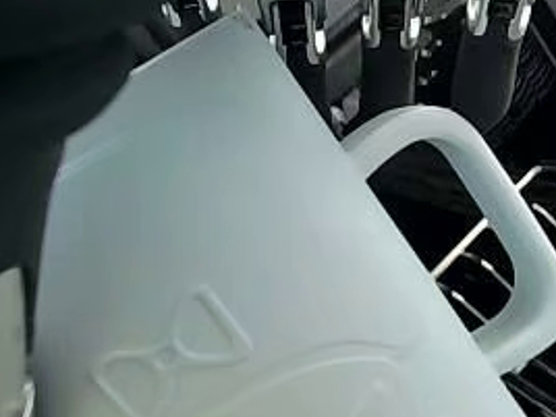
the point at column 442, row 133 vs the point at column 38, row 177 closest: point at column 38, row 177
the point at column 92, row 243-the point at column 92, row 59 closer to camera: point at column 92, row 59
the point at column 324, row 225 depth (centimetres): 11.3
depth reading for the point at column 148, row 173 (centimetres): 10.6
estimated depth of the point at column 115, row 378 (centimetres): 10.9
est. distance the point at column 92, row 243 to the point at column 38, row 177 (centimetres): 3.8
